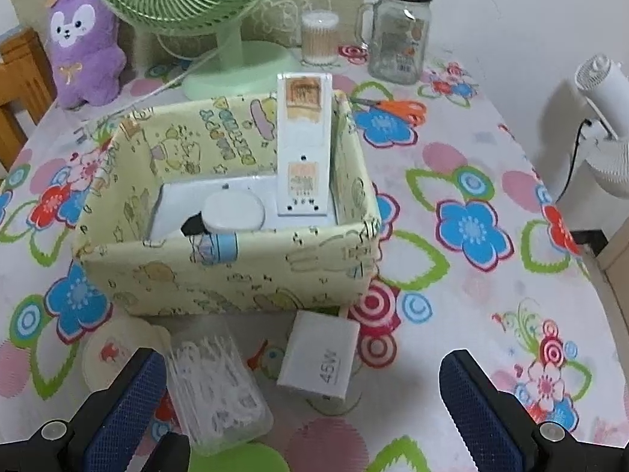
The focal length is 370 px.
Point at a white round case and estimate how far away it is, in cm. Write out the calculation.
Pixel: (234, 212)
Endpoints: (201, 211), (264, 211)
Size in the image = 264 - 201 = 63 px
Physical size: about 5.4 cm
Distance from the camera = focal length * physical size / size in the image = 370 * 5.4 / 63 = 31.7 cm
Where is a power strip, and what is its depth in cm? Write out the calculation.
Pixel: (302, 147)
Endpoints: (277, 144), (331, 145)
Size in the image = sqrt((331 - 277)^2 + (145 - 144)^2) = 54 px
Physical size: about 4.3 cm
Distance from the camera = focal length * physical size / size in the image = 370 * 4.3 / 54 = 29.5 cm
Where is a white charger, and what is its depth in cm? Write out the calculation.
Pixel: (320, 356)
Endpoints: (286, 347), (353, 362)
Size in the image = sqrt((353 - 286)^2 + (362 - 347)^2) = 69 px
Physical size: about 4.6 cm
Distance from the camera = focal length * physical size / size in the image = 370 * 4.6 / 69 = 24.7 cm
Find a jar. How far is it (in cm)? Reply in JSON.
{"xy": [398, 33], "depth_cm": 40.5}
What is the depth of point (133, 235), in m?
0.283
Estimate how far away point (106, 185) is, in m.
0.248
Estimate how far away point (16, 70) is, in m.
0.447
